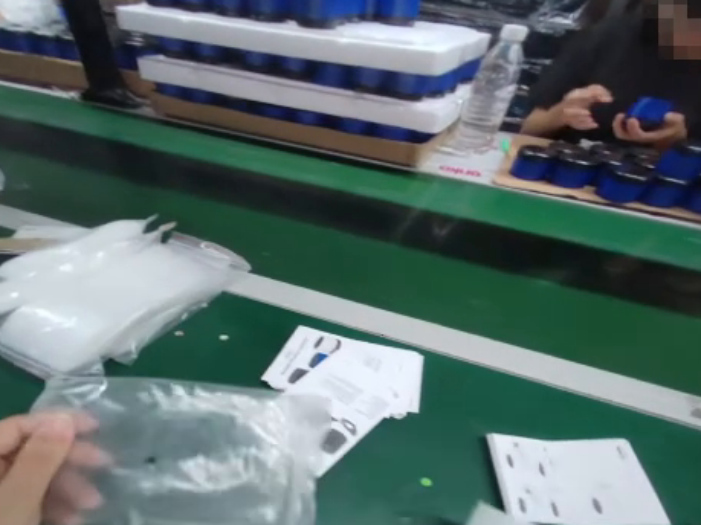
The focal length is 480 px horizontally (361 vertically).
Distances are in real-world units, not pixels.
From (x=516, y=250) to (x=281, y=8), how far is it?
734 millimetres

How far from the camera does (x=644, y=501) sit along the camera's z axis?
0.294m

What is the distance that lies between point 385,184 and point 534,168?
0.749 ft

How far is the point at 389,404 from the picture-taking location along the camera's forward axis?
1.118ft

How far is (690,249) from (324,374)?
23.08 inches

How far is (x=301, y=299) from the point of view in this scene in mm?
469

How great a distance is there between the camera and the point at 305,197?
39.74 inches

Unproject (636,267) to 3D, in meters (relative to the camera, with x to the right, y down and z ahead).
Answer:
(0.686, 0.022, 1.174)

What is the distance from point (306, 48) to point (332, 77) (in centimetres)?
7.2

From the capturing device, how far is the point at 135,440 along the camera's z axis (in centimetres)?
22.5

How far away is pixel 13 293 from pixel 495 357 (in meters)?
0.395

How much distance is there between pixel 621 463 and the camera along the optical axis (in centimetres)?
31.8

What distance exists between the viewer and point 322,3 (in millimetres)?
720

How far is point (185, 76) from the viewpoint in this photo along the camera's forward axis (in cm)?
83.4

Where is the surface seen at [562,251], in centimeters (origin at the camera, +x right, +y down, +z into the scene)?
(48.6, -2.9, 112.3)

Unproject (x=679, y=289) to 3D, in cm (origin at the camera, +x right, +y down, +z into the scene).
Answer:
(81.0, 9.2, 119.8)

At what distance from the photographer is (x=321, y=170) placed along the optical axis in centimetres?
77.9
